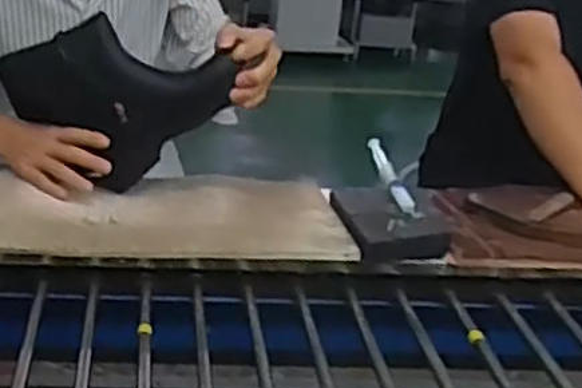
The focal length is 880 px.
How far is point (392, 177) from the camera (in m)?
1.188
